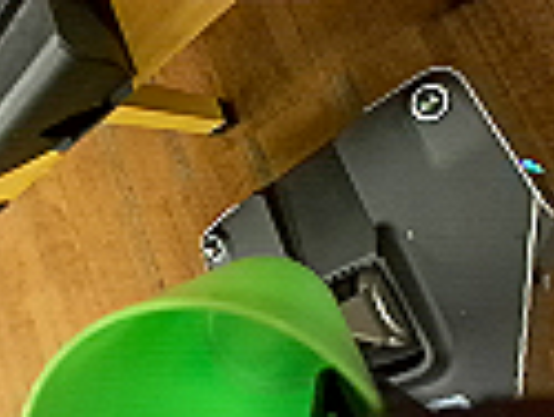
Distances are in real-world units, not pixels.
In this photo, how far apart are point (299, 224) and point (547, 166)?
1.600 ft

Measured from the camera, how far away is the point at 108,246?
65.47 inches

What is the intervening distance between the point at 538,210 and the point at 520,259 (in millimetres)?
69

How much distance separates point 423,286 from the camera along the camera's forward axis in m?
0.613

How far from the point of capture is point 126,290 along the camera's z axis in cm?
161.7

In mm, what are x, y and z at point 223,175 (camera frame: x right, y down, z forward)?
(-163, -103, 1245)

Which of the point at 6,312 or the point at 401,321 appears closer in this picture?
the point at 401,321

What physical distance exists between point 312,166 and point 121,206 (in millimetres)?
1074

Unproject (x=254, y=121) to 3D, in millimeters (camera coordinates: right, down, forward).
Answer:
(-63, -249, 1155)

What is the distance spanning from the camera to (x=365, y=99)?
3.120ft

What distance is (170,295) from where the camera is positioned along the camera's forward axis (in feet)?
0.418

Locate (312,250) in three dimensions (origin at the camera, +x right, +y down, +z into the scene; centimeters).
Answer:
(6.8, 8.0, 76.3)

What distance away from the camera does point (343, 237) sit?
0.716 meters

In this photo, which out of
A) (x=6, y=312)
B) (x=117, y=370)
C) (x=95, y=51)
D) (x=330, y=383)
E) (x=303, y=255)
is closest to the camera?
(x=330, y=383)

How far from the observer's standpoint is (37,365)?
83.45 inches

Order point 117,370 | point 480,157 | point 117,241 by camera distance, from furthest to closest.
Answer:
1. point 117,241
2. point 480,157
3. point 117,370

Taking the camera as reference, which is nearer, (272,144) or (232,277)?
(232,277)

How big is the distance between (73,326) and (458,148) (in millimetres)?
1884

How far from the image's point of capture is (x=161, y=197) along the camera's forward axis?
4.704 feet

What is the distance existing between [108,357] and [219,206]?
3.728ft

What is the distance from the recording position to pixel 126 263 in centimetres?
159.6

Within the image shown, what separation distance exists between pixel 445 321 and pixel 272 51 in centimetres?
82.7
